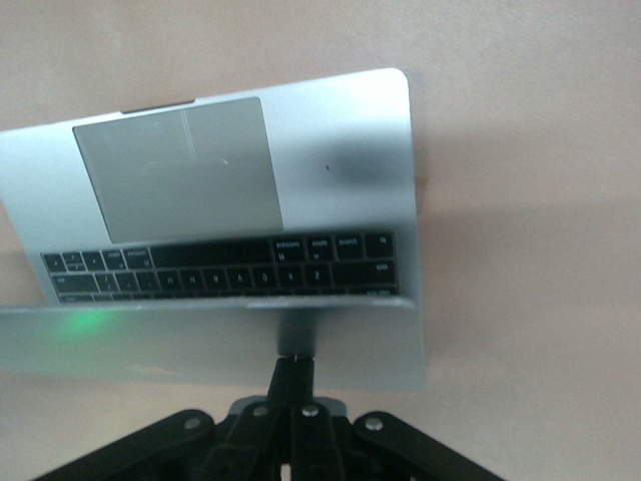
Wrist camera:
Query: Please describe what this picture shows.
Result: A silver laptop with black keys rests on a plain, light brownish surface, with a black gripper visible at the bottom edge of the view.
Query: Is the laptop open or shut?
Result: The laptop is open.
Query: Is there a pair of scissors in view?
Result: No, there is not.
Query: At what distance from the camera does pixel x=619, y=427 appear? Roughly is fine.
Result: The depth is 261 millimeters.
